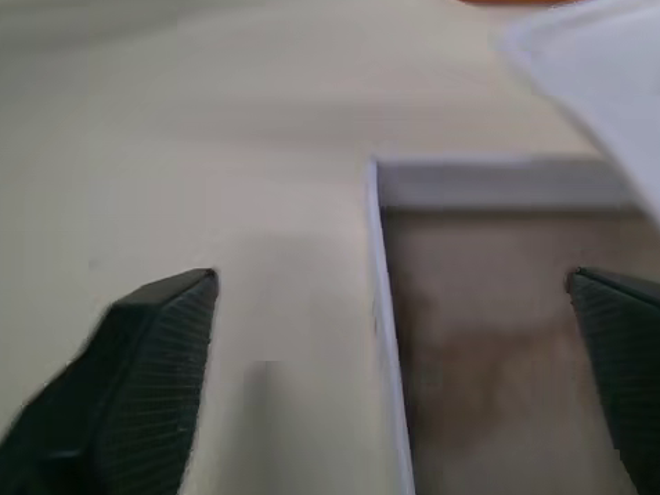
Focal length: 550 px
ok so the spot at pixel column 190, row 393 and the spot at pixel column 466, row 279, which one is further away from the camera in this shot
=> The spot at pixel column 466, row 279.
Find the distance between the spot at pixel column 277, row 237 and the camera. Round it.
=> 14 centimeters.
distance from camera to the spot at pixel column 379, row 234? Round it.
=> 13 centimeters.
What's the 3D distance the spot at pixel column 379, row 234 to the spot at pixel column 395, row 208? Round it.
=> 2 centimeters.
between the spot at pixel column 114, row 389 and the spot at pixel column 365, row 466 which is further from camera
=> The spot at pixel column 365, row 466.
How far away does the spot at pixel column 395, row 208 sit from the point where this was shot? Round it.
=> 14 centimeters.
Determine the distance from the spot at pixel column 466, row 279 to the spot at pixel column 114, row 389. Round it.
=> 9 centimeters.
